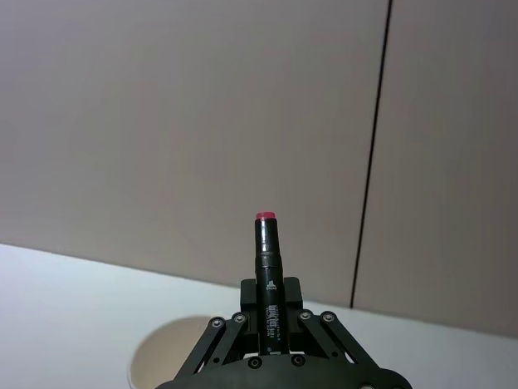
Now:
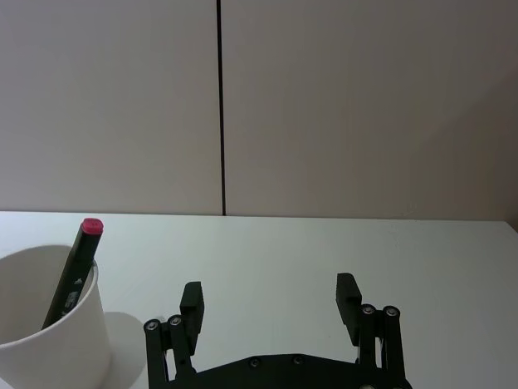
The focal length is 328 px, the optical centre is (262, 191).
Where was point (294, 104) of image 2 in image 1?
[418, 162]
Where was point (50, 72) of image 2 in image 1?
[201, 129]
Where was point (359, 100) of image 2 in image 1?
[492, 161]
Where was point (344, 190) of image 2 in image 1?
[468, 255]
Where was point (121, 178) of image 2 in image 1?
[241, 223]
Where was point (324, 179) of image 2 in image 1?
[446, 241]
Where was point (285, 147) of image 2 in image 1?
[405, 205]
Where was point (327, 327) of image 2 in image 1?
out of view
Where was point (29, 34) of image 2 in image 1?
[192, 99]
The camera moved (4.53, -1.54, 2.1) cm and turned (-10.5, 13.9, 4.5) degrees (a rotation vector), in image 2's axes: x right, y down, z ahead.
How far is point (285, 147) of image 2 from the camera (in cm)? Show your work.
Same point in image 1: (405, 205)
Lens distortion: small
Corrected for the turn = (405, 205) rotated by (10.5, -13.9, -4.5) degrees = (317, 138)
Shift in x = 317 - 285 = 32 px
Pixels from centre = 317 - 262 = 55 px
Depth = (focal length * move right - pixels from centre * move ahead) / shift = (328 * 4.53 - 55 * 2.1) / 32 = (1485.84 - 115.5) / 32 = 1370.34 / 32 = 42.8 cm
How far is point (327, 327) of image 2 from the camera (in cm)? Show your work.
Same point in image 1: out of view, so can't triangulate
Estimated depth ≈ 35.0 cm
